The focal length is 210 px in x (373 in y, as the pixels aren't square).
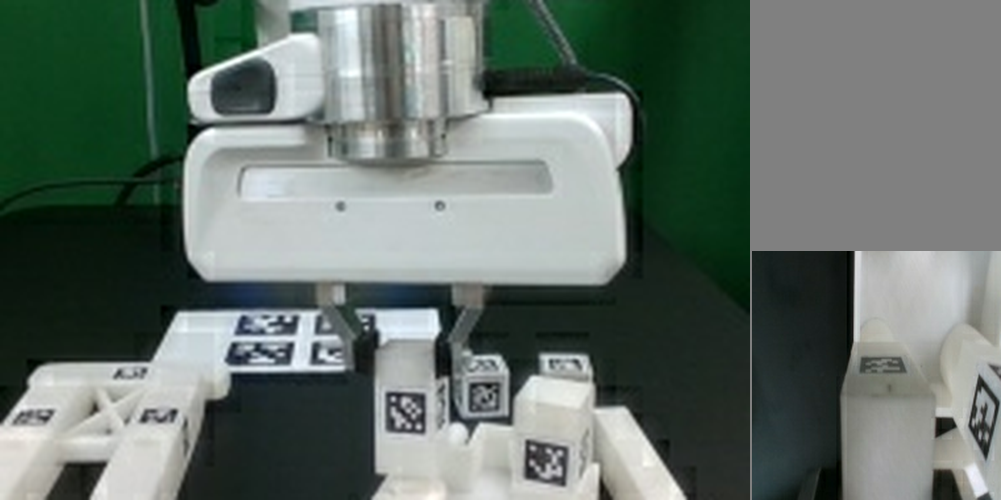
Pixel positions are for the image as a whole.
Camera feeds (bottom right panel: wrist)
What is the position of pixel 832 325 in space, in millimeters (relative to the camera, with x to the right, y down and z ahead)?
(-33, -21, 157)

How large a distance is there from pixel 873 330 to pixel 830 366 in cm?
4.0

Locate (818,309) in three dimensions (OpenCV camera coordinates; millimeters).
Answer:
(-43, -28, 154)

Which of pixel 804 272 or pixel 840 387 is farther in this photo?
pixel 840 387

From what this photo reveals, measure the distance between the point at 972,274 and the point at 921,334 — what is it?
0.045 meters

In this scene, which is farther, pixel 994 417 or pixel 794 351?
pixel 794 351

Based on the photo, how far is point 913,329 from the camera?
163 millimetres

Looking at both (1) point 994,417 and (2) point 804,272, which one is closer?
(1) point 994,417

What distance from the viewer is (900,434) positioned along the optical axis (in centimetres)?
6.7

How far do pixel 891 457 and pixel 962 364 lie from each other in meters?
0.090

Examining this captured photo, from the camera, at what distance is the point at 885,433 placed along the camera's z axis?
2.63 inches

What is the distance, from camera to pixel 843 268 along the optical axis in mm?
149

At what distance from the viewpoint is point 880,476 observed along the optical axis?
6.8 cm

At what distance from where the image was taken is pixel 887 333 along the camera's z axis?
0.510 ft

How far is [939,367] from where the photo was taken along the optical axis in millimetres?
171

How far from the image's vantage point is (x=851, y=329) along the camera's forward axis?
6.27 inches

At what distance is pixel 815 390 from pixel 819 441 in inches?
1.06
